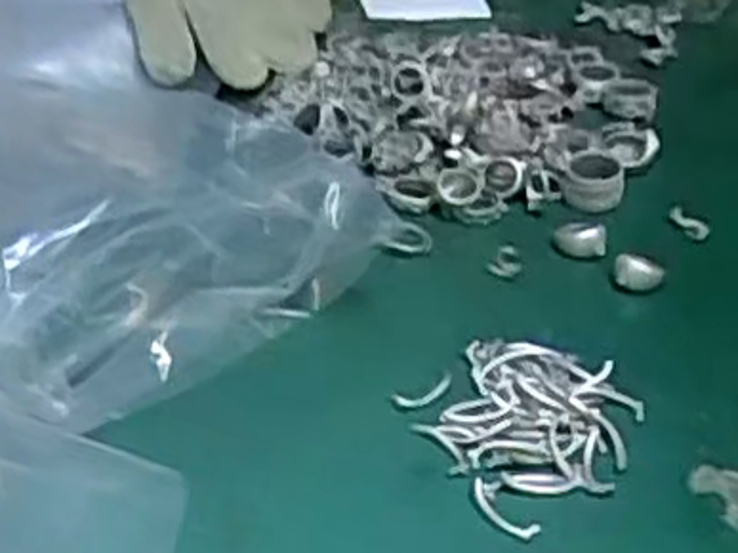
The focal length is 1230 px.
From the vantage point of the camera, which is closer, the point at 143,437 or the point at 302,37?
the point at 143,437

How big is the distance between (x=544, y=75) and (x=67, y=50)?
25.6cm

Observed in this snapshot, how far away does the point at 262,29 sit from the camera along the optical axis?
681mm

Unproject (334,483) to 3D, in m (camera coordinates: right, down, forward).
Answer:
(-0.013, 0.077, 0.452)

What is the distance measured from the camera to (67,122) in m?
0.603

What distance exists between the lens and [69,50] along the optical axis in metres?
0.640

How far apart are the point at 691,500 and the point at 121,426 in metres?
0.213

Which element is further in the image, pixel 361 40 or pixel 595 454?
pixel 361 40

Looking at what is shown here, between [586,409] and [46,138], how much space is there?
0.937ft

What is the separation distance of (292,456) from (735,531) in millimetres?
162

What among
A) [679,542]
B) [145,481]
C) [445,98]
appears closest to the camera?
[145,481]

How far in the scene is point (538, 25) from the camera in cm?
77.7

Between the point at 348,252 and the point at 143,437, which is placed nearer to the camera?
the point at 143,437

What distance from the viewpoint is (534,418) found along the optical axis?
0.476 m

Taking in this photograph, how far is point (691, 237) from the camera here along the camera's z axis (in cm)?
58.9

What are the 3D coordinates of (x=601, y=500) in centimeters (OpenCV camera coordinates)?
(8.5, 8.2, 45.3)

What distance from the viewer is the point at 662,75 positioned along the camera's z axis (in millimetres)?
700

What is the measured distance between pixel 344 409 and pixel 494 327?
0.264ft

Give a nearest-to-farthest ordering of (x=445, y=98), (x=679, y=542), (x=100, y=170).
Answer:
(x=679, y=542) → (x=100, y=170) → (x=445, y=98)

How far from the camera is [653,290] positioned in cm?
55.5

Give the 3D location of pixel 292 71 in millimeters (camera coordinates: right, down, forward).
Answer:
(-42, -111, 682)

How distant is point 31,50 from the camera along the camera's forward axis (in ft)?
2.080

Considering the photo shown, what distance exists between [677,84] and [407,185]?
18.4 cm
